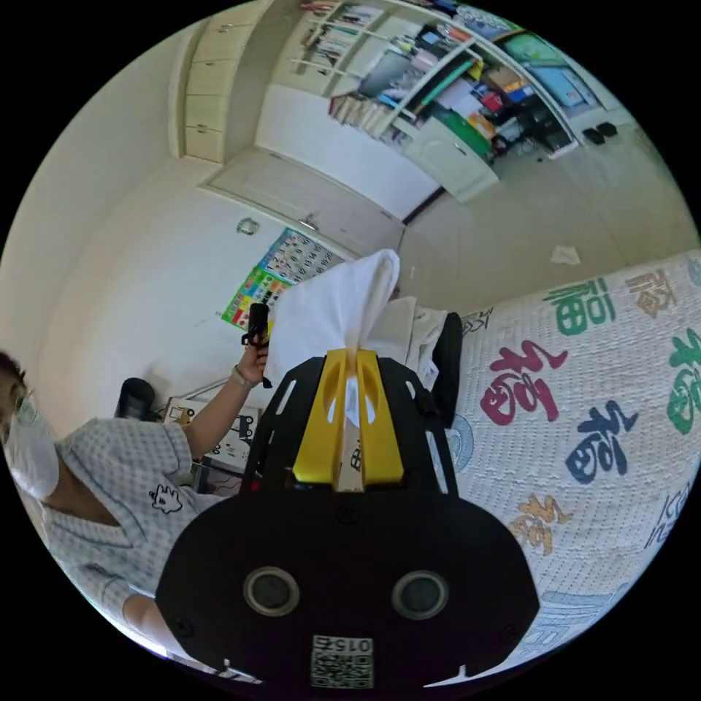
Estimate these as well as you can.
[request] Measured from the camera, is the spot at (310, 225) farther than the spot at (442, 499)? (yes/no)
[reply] yes
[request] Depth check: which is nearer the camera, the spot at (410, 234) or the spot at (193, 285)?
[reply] spot at (193, 285)
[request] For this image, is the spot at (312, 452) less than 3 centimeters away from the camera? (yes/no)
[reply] no
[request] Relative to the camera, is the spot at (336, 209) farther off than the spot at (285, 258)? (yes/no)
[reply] yes
